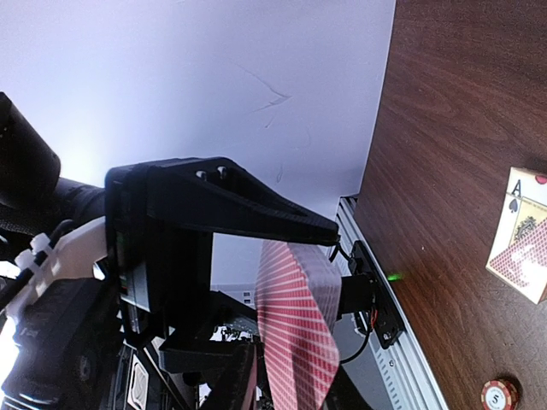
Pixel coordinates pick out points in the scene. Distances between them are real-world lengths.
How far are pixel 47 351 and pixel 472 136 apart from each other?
33.6 centimetres

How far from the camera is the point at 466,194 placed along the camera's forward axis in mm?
257

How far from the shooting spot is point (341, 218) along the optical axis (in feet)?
2.017

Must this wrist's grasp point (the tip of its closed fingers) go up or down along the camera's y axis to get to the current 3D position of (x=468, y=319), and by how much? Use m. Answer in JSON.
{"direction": "down", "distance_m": 0.068}

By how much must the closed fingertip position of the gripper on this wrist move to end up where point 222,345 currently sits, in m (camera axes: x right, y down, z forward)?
(-0.030, 0.019, 0.043)

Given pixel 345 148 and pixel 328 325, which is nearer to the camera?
pixel 328 325

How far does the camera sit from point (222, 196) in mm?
111

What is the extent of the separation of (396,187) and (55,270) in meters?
0.409

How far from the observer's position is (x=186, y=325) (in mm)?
147

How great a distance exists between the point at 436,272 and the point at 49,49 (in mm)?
685

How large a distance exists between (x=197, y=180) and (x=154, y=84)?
40.5cm

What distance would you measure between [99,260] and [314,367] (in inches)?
4.06

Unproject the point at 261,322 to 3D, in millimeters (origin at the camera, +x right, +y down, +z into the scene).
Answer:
(-8, 64, 146)

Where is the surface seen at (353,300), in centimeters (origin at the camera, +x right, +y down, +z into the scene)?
(11.9, 15.3, 42.9)

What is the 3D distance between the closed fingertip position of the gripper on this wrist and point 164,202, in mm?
73

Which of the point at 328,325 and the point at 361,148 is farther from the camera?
the point at 361,148

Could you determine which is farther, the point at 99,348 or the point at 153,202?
the point at 153,202

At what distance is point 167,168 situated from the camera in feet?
0.354

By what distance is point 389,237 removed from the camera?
1.379 feet

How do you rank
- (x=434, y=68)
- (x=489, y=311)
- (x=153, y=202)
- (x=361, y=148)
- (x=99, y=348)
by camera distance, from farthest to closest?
(x=361, y=148) → (x=434, y=68) → (x=489, y=311) → (x=153, y=202) → (x=99, y=348)

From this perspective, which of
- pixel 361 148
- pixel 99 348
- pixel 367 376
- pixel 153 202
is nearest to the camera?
pixel 99 348

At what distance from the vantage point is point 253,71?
0.439 meters

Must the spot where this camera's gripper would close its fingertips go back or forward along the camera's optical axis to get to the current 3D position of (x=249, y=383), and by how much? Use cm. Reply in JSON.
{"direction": "back", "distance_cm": 2.0}

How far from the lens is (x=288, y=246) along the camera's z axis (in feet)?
0.365

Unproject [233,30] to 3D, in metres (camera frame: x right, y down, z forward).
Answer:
(-0.068, -0.269, 0.394)

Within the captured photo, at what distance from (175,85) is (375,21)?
0.345 metres

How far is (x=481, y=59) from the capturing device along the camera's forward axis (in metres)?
0.211
